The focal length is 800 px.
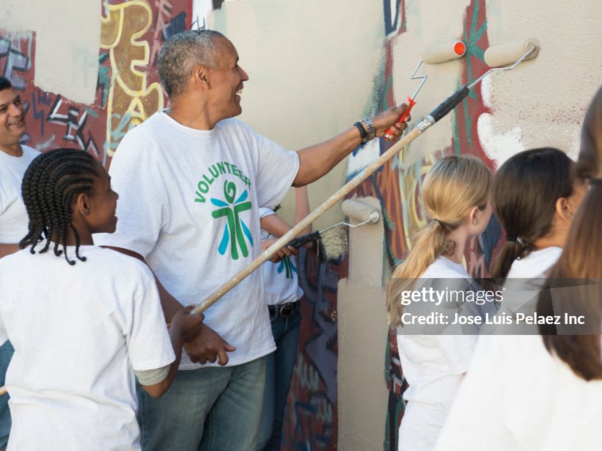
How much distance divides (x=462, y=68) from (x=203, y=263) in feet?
3.69

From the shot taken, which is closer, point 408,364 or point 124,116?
point 408,364

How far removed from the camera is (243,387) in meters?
2.79

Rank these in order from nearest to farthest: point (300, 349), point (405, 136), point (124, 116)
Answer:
point (405, 136), point (300, 349), point (124, 116)

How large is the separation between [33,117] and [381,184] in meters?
3.80

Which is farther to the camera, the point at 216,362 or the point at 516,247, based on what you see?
the point at 216,362

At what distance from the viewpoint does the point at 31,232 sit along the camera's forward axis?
213cm

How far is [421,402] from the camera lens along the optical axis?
2157 mm

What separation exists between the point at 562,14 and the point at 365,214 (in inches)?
50.6

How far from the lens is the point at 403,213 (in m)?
3.18

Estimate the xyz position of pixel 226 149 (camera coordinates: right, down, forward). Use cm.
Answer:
(-26, -26, 278)

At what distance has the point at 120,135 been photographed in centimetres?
536

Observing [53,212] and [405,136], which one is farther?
[405,136]

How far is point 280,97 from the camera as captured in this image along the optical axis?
4064mm

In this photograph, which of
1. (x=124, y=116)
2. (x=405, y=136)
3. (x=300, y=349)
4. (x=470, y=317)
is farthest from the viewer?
(x=124, y=116)

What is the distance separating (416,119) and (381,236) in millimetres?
538

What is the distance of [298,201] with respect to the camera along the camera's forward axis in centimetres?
373

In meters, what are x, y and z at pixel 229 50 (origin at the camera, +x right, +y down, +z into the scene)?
(-0.25, -0.60, 2.74)

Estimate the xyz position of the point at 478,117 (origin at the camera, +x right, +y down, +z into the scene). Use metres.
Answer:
(0.61, -0.37, 2.72)

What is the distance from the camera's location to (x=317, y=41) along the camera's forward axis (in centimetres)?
371

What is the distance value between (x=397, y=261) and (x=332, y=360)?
0.79 m

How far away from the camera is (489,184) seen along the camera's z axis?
7.43 ft

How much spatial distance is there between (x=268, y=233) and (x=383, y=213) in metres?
0.60
